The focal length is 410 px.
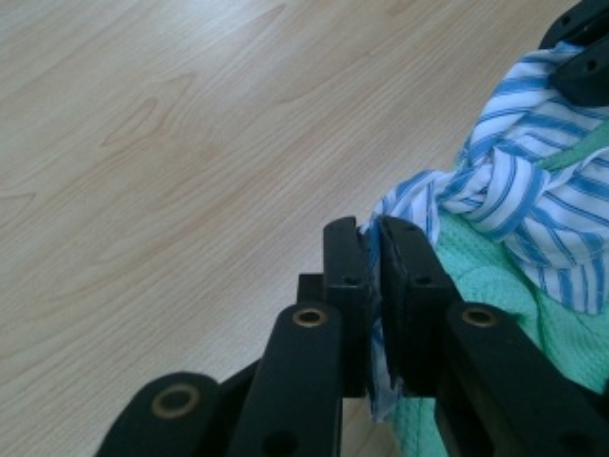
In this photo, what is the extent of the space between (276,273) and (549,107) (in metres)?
0.116

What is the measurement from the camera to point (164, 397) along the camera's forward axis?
0.191 feet

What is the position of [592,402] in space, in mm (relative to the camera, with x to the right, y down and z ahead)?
(40, 24, 55)

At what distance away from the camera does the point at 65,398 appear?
16.1 centimetres

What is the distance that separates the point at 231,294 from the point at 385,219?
0.326 ft

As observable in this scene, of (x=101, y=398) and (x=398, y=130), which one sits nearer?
(x=101, y=398)

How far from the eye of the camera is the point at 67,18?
24.8cm

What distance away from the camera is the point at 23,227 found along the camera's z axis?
191 millimetres

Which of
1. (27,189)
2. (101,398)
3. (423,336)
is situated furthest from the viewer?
(27,189)

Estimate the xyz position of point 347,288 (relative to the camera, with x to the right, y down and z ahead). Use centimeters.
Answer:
(0.8, 1.1, 7.6)

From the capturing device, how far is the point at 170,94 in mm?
221

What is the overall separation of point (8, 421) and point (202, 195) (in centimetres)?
11.4

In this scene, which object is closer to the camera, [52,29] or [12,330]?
[12,330]

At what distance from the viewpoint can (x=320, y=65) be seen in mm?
225

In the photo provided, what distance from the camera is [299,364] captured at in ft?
0.198

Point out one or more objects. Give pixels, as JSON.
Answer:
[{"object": "blue-and-white striped tie", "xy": [531, 195]}]

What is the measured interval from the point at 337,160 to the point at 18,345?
0.156 metres

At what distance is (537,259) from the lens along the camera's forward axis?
0.116 metres
